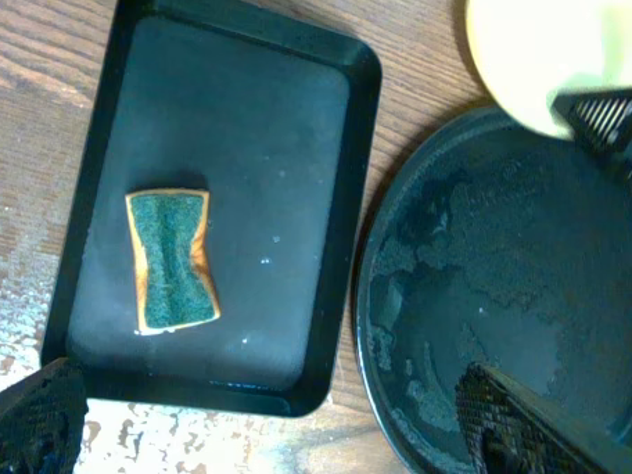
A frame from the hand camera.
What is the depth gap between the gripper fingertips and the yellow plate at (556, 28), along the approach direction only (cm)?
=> Approx. 36.4 cm.
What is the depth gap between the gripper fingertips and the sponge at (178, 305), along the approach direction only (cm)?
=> Approx. 17.0 cm.
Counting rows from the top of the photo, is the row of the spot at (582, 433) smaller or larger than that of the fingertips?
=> The row number is larger for the spot at (582, 433).
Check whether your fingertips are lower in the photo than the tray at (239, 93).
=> Yes.
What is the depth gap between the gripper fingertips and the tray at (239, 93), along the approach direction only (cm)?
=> Approx. 27.6 cm.
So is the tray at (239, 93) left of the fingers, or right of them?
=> Pretty sure it's left.
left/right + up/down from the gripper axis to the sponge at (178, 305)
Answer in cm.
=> It's 6.1 cm left and 10.4 cm down.
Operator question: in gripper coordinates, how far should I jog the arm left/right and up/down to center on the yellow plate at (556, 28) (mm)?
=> It's 253 mm right and 55 mm up.
